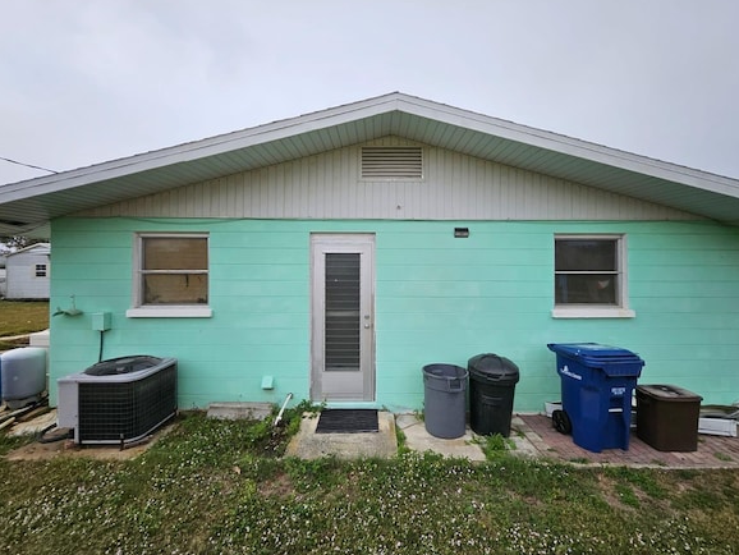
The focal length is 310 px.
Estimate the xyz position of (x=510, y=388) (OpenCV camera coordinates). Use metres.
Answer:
(1.70, 1.31, 3.62)

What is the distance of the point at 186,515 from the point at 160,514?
0.74 feet

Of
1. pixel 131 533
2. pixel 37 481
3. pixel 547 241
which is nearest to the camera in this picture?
pixel 131 533

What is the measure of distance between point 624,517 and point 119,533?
4078mm

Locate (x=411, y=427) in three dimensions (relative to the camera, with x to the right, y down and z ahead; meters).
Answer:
(0.56, 1.94, 4.02)

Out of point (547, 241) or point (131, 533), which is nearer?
point (131, 533)

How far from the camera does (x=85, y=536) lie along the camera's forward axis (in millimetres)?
2521

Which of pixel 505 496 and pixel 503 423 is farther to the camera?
pixel 503 423

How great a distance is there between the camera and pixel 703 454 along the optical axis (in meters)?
3.33

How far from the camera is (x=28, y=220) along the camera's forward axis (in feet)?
15.1

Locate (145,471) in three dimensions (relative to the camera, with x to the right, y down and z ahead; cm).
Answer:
(-222, 192, 323)

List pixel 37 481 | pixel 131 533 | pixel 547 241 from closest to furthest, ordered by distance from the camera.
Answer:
pixel 131 533 < pixel 37 481 < pixel 547 241

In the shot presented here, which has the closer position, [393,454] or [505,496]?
[505,496]

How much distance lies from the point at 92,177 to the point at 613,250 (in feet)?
23.1

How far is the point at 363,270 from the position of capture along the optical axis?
4.46 metres

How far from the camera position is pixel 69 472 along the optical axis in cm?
327

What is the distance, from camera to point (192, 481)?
3.07m

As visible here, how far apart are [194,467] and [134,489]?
1.56 feet

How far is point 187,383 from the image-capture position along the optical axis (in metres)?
4.52

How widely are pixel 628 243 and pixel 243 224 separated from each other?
565cm

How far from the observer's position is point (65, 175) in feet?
12.2

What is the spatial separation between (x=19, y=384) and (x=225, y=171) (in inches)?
161

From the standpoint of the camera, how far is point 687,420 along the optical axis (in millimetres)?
3362
